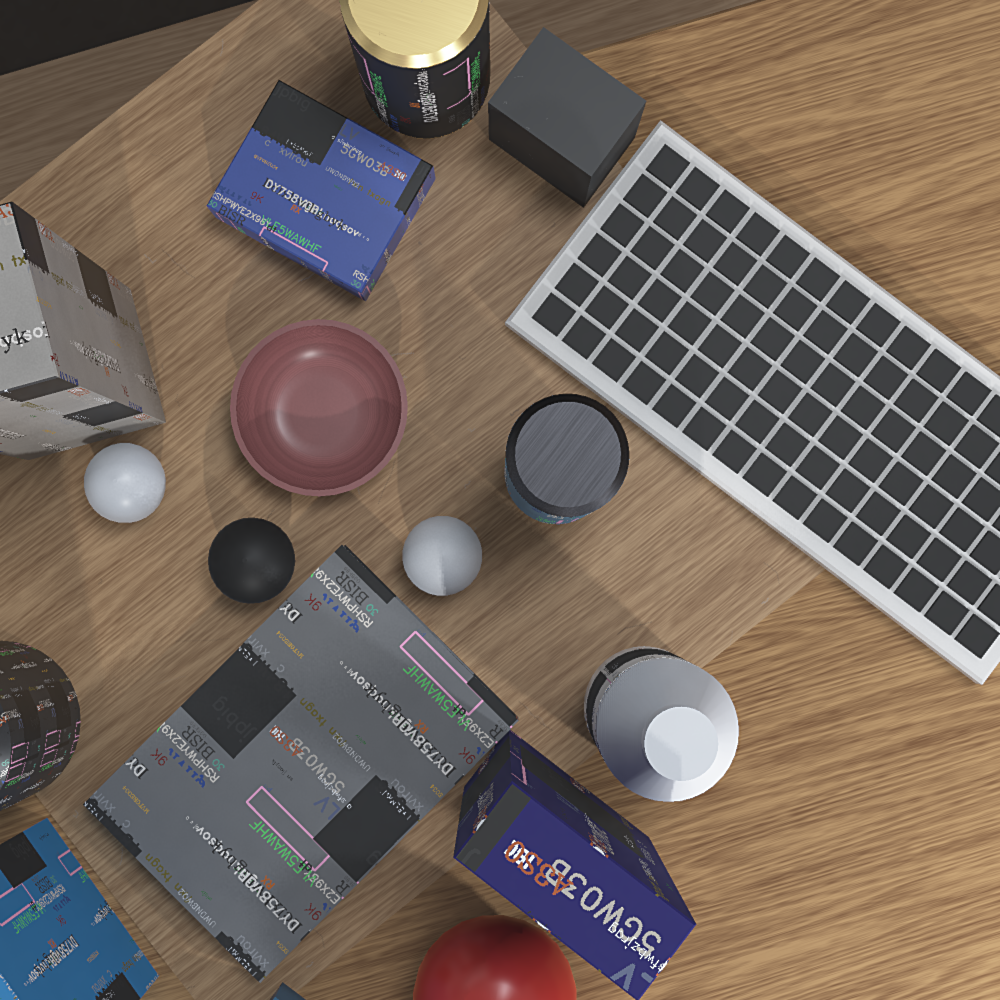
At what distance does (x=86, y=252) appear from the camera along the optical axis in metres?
0.792

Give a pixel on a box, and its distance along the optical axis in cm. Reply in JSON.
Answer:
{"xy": [322, 190], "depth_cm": 76.5}

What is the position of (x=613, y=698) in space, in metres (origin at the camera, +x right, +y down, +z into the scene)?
(0.049, 0.086, 0.669)

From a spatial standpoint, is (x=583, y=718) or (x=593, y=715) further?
(x=583, y=718)

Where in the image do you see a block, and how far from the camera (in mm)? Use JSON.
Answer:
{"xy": [564, 117], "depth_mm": 730}

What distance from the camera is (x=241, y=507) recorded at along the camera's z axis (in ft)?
2.583

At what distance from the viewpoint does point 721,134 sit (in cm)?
79.6

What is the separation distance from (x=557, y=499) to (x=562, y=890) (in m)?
0.162

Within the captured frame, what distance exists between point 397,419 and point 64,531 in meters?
0.181

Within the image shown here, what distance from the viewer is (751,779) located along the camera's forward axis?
0.783 meters

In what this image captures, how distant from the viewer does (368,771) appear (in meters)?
0.764

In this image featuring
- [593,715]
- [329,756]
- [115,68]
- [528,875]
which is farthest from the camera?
[115,68]

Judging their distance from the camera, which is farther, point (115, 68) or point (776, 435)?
point (115, 68)

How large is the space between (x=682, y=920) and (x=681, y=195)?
0.366 meters

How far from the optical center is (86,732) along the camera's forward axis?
2.568 ft

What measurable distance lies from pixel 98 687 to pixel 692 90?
433 millimetres

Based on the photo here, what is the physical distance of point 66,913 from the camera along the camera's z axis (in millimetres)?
724

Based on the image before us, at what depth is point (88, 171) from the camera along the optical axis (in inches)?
31.27

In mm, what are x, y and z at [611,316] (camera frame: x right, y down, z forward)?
(56, -92, 774)
